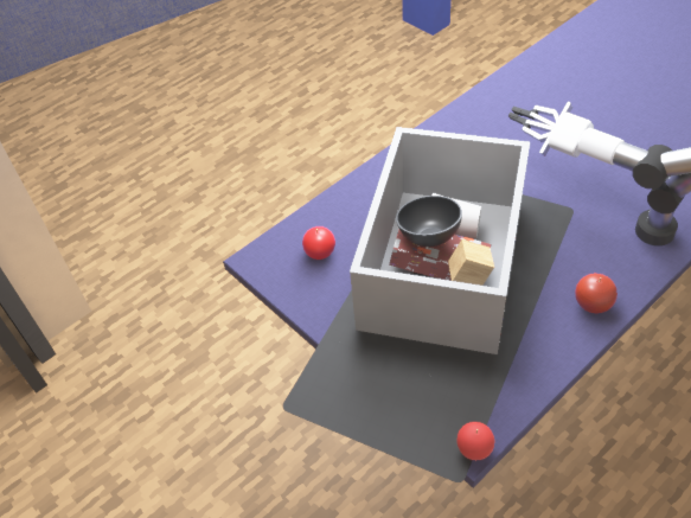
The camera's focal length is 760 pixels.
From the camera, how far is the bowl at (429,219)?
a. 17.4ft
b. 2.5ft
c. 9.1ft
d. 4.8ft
d
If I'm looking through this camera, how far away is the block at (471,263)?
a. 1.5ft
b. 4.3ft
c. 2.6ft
b
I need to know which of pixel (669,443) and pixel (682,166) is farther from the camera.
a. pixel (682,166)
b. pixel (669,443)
b
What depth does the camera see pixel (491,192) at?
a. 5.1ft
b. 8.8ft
a
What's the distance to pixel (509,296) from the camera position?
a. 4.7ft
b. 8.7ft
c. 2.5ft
a
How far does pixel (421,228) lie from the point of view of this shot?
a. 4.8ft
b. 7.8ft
a
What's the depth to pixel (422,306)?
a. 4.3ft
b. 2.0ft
a
